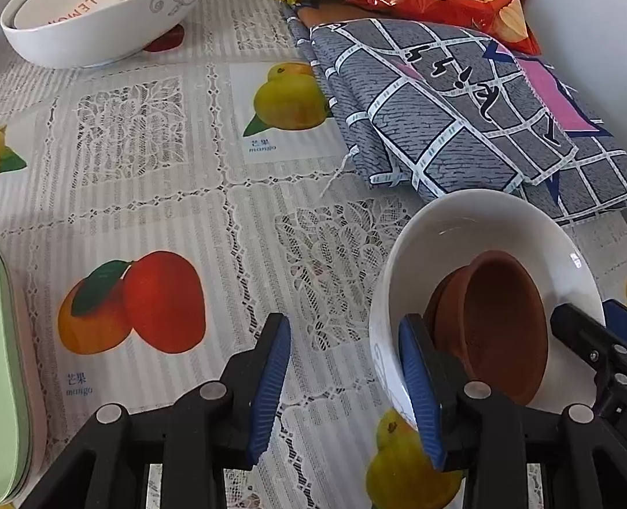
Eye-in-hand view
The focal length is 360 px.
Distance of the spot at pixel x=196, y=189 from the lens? Relative to the camera, the spot at pixel x=196, y=189 sits at a depth of 192 mm.
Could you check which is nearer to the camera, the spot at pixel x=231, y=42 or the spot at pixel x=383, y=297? Comparing the spot at pixel x=231, y=42 with the spot at pixel x=383, y=297, the nearer to the camera is the spot at pixel x=383, y=297.
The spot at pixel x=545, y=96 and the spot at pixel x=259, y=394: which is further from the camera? Between the spot at pixel x=545, y=96 and the spot at pixel x=259, y=394, the greater distance from the camera belongs to the spot at pixel x=545, y=96.
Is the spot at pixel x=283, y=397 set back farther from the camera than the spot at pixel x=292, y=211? no
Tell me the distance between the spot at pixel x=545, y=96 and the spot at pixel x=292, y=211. The distance from the spot at pixel x=545, y=96 to the spot at pixel x=292, y=211 is 242 mm.
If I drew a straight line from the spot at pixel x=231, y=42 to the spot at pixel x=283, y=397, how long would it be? The estimated distance from the spot at pixel x=283, y=397 to the spot at pixel x=231, y=42 is 267 mm.
